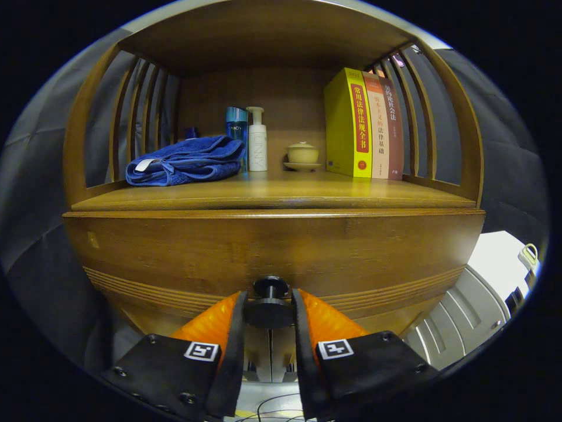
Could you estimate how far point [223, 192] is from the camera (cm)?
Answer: About 16.6cm.
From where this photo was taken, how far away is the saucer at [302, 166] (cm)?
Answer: About 41.9cm.
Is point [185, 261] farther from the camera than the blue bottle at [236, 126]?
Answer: No.
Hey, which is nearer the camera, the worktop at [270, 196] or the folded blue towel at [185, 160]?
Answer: The worktop.
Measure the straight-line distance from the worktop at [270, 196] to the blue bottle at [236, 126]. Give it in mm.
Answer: About 348mm.
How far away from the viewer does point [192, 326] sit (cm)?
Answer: About 8.2cm.
